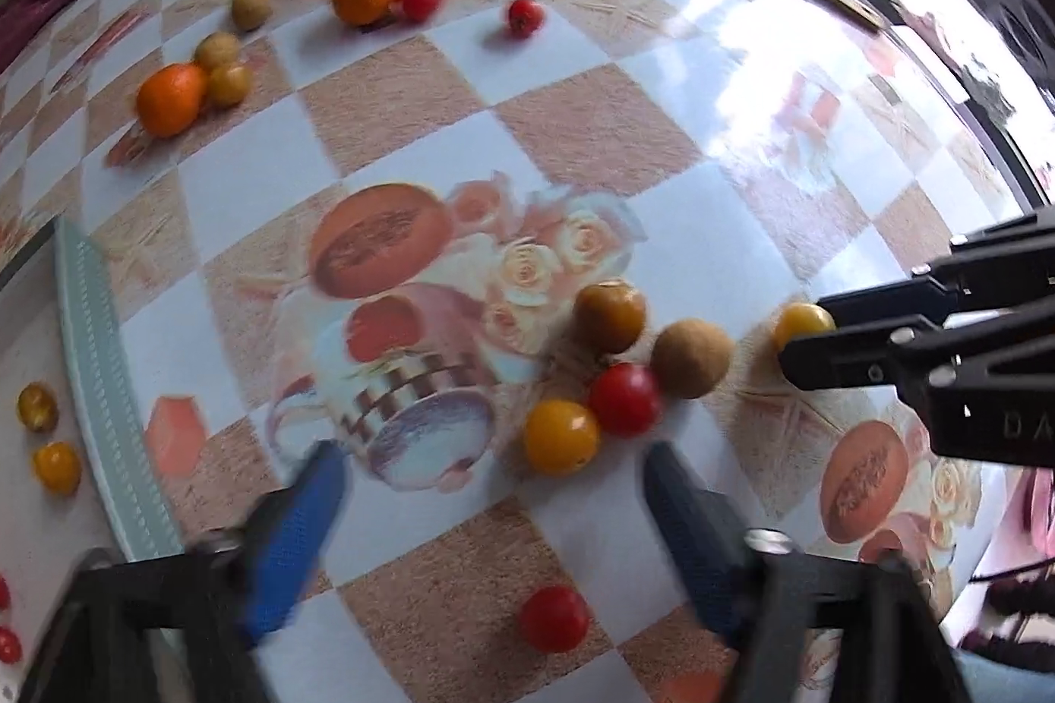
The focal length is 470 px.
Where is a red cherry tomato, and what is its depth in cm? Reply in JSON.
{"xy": [625, 401], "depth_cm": 12.5}
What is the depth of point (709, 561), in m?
0.068
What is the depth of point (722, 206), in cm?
16.2
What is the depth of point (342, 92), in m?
0.181
